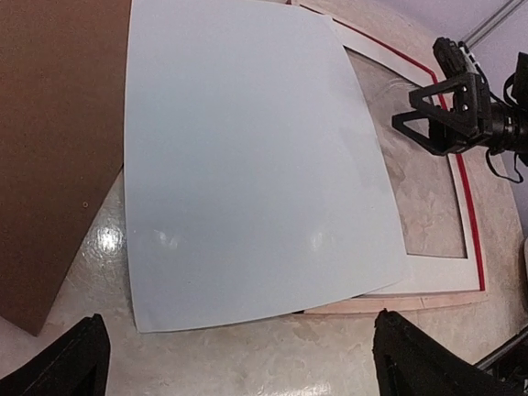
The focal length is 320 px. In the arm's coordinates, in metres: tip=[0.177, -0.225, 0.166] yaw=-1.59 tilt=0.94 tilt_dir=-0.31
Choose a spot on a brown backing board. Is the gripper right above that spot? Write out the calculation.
Brown backing board: at (34, 52)
Going straight down, the gripper lands at: (165, 323)
Gap right in the image ≈ -0.163 m
Gap up in the image ≈ 0.244 m
Image right, in the arm's axes = (cos(yaw), sin(yaw)) = (cos(-1.59), sin(-1.59)) = (-0.019, -1.000)
Image up, in the arm's axes = (-sin(yaw), cos(yaw)) = (1.000, -0.019)
Move = gap right · image right + gap up · image up = -0.163 · (-0.019, -1.000) + 0.244 · (1.000, -0.019) = (0.247, 0.158) m
Target = tip + move = (0.177, -0.225) + (0.247, 0.158) = (0.424, -0.067) m
Length of the move = √(0.247² + 0.158²) = 0.293 m
Lined up (within 0.02 m)? 0.293 ≥ 0.02, so no
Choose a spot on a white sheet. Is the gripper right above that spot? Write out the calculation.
White sheet: at (262, 212)
Going straight down, the gripper lands at: (165, 323)
Gap right in the image ≈ 0.086 m
Gap up in the image ≈ 0.101 m
Image right, in the arm's axes = (cos(yaw), sin(yaw)) = (cos(-1.59), sin(-1.59)) = (-0.019, -1.000)
Image up, in the arm's axes = (-sin(yaw), cos(yaw)) = (1.000, -0.019)
Move = gap right · image right + gap up · image up = 0.086 · (-0.019, -1.000) + 0.101 · (1.000, -0.019) = (0.099, -0.088) m
Target = tip + move = (0.177, -0.225) + (0.099, -0.088) = (0.276, -0.313) m
Length of the move = √(0.099² + (-0.088)²) = 0.132 m
Lined up (within 0.02 m)? 0.132 ≥ 0.02, so no
